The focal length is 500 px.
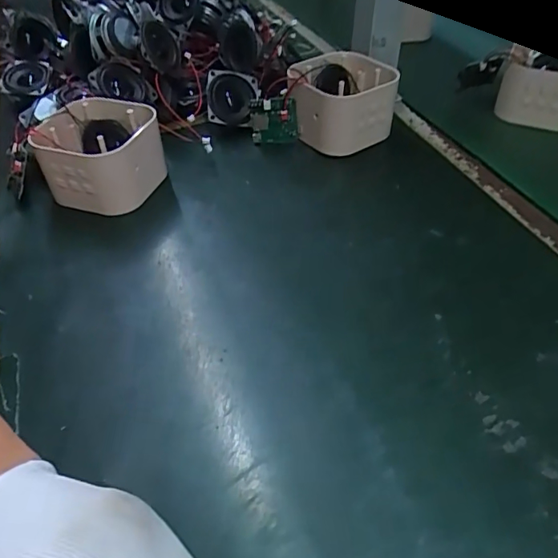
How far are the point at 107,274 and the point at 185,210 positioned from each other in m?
0.092

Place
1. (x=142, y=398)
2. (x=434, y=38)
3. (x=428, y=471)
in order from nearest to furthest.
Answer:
(x=428, y=471)
(x=142, y=398)
(x=434, y=38)

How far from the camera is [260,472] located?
0.269 meters

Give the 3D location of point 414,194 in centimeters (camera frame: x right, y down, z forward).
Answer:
(11.8, -7.4, 43.8)

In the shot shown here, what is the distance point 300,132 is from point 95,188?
20.4cm

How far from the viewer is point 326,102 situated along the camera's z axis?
45.0 cm

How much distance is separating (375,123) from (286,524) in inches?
14.32

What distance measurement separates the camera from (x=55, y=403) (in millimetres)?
299

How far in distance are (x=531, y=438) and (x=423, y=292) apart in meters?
0.114

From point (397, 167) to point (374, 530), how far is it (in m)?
0.329

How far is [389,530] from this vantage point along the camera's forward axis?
0.244 m

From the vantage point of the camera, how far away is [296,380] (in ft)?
1.021

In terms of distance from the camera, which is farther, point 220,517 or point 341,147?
point 341,147

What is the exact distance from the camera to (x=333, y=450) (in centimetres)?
27.7

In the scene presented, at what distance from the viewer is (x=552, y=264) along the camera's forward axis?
37.4 cm

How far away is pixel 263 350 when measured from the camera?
1.077 feet

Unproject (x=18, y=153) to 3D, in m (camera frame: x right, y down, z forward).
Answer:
(-0.222, -0.107, 0.427)

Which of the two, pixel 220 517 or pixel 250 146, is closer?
pixel 220 517

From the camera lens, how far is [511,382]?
0.301 meters

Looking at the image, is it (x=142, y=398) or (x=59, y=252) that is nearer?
(x=142, y=398)

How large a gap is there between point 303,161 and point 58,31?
0.342 meters

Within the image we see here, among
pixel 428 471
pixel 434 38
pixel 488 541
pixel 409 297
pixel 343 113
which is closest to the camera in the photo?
pixel 488 541

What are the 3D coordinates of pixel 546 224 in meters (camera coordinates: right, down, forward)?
(0.215, -0.044, 0.403)
